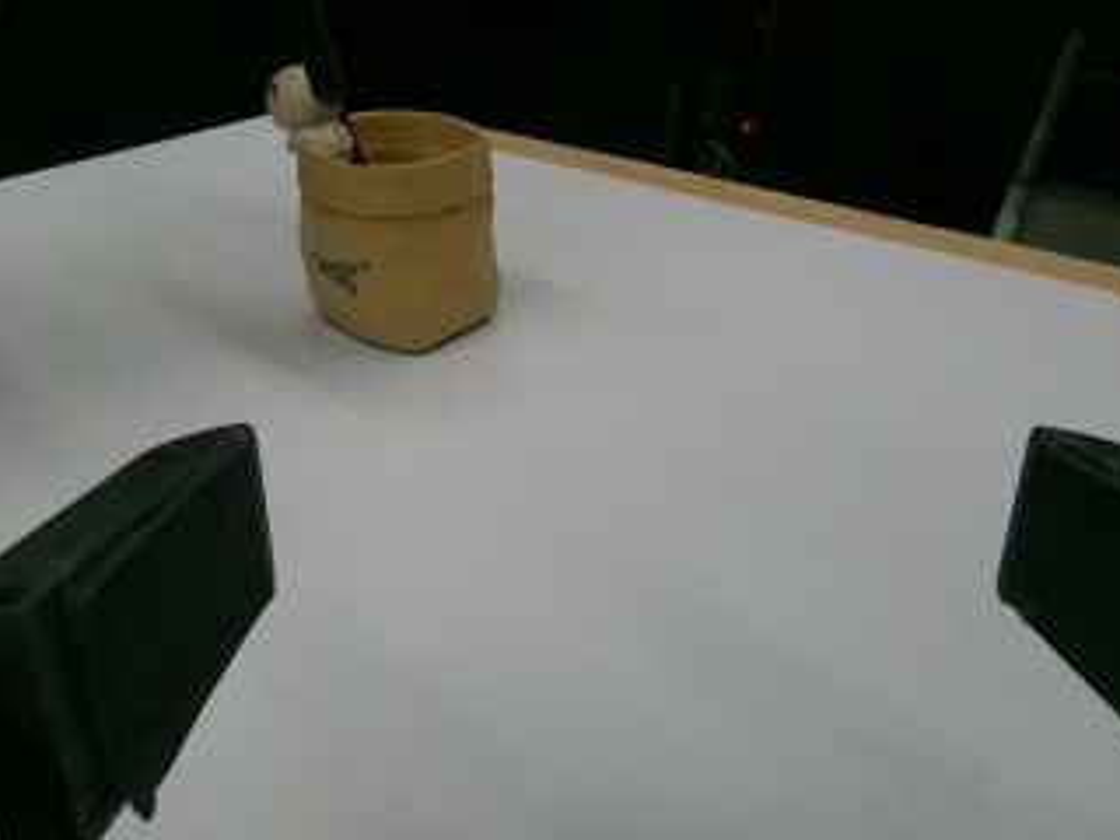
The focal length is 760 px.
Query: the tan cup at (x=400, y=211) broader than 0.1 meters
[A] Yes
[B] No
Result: B
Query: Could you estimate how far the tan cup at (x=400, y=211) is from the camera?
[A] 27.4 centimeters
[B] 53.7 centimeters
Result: A
